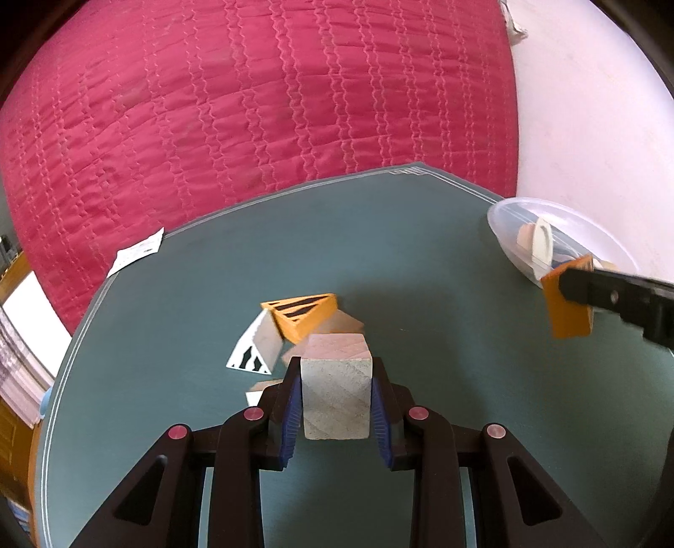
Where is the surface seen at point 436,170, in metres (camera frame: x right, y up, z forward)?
(0.225, 0.292, 0.519)

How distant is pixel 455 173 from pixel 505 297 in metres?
0.623

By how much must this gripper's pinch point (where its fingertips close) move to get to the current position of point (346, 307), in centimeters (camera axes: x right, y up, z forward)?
(0.6, 2.5, 9.4)

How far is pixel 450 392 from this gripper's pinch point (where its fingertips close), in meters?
0.080

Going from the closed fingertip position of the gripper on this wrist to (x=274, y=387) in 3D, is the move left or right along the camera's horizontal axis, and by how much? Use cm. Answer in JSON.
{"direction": "left", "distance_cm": 2.6}

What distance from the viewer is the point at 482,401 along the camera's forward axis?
0.455 feet

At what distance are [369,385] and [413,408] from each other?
27 millimetres

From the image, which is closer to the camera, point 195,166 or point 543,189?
point 195,166

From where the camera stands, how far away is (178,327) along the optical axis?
9.34 inches

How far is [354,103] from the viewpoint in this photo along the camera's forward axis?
19.19 inches

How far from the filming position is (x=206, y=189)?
0.496 metres

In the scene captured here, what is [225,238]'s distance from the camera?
383 mm

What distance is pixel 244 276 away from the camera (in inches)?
11.37

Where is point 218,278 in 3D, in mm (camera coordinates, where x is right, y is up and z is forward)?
(-148, 23, 296)

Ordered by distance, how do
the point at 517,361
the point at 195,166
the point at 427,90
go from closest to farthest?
1. the point at 517,361
2. the point at 195,166
3. the point at 427,90

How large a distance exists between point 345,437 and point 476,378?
100mm

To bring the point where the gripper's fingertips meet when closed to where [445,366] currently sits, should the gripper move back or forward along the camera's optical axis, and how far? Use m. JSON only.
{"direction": "forward", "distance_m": 0.034}

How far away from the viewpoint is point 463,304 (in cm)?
20.5

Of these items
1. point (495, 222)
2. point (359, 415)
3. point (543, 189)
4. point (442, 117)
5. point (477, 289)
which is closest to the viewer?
point (359, 415)

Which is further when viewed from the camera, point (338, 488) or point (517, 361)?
point (517, 361)

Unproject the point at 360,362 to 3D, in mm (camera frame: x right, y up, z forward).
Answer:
(9, -27, 104)

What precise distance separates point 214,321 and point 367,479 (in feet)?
0.650

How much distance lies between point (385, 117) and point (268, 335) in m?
0.611

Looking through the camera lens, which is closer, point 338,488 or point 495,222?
point 338,488

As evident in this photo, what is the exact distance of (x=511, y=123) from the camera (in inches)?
23.78

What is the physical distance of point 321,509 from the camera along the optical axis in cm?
10.6

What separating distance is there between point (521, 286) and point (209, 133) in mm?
617
